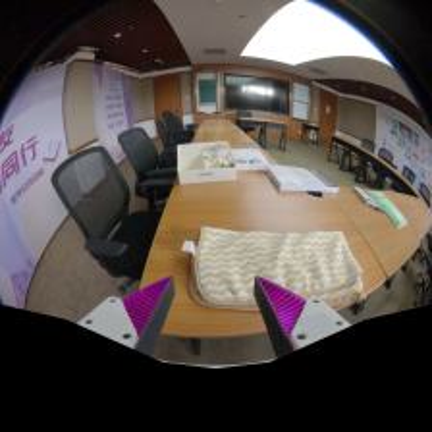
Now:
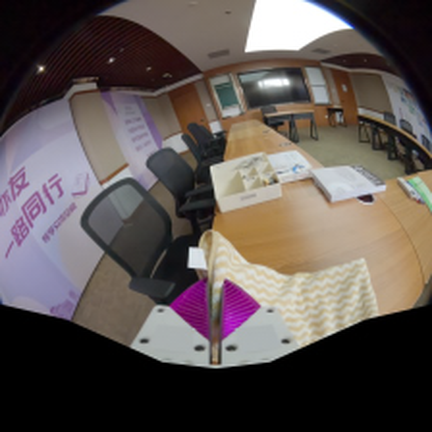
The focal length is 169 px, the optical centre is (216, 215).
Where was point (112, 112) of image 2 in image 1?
[98, 86]
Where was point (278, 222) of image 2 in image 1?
[229, 197]
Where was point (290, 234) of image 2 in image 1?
[238, 207]
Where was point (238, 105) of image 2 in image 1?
[215, 103]
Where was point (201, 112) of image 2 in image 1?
[178, 103]
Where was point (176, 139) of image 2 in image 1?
[148, 124]
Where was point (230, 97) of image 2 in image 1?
[210, 94]
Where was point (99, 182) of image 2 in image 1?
[68, 151]
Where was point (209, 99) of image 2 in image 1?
[189, 92]
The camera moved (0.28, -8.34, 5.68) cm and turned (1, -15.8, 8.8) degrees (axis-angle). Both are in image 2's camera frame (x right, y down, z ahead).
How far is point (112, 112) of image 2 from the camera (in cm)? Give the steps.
Match in image 1: (98, 86)
Lens distortion: too large to triangulate
Depth: about 235.5 cm
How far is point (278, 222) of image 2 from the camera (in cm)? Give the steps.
Match in image 1: (229, 197)
Lens distortion: small
Corrected for the turn = (229, 197) rotated by (-1, 15.8, -8.8) degrees = (275, 193)
Disparity in y = 193 - 222 = -29 px
Pixels from centre = 193 - 215 = -22 px
Depth = (focal length * move down - pixels from centre * move ahead) / disparity = (169 * (-8.34) - (-22) * 5.68) / (-29) = (-1409.46 - (-124.96)) / (-29) = -1284.5 / (-29) = 44.3 cm
